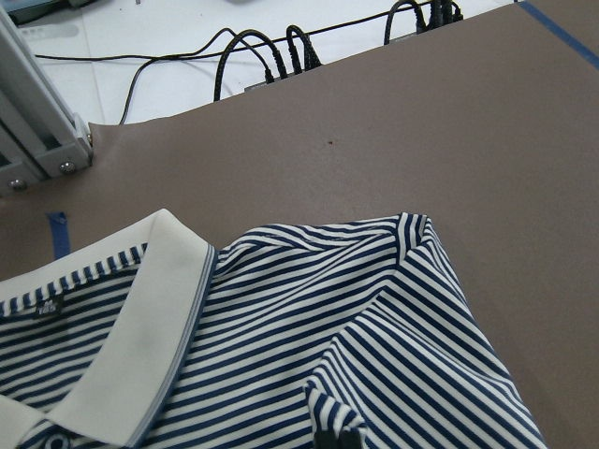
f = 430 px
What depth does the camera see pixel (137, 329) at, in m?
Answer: around 0.228 metres
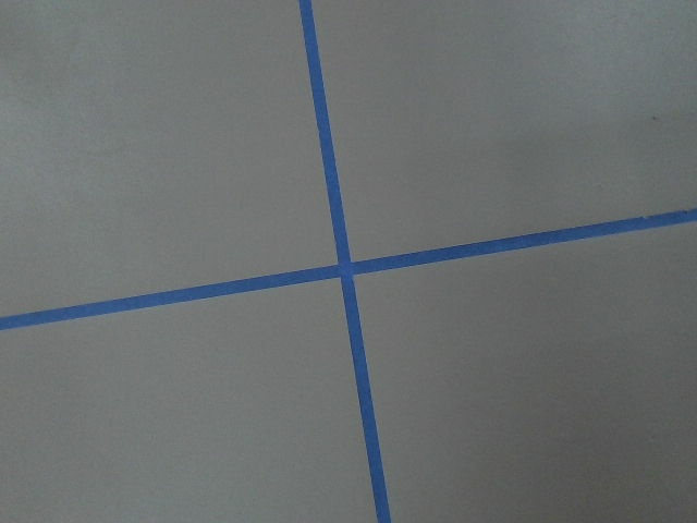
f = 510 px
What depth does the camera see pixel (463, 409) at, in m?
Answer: around 0.380 metres
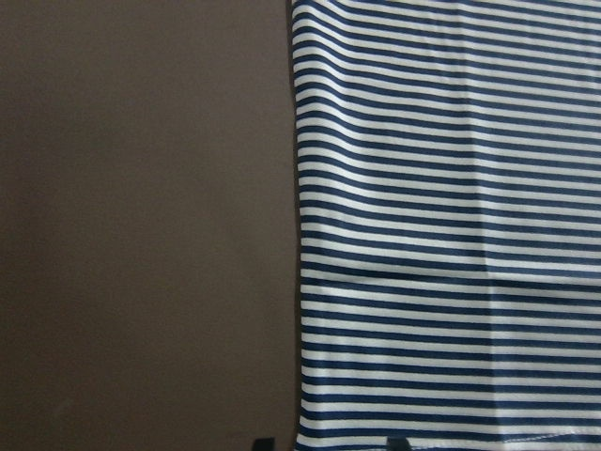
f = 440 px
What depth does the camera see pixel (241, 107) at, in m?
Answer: around 0.193 metres
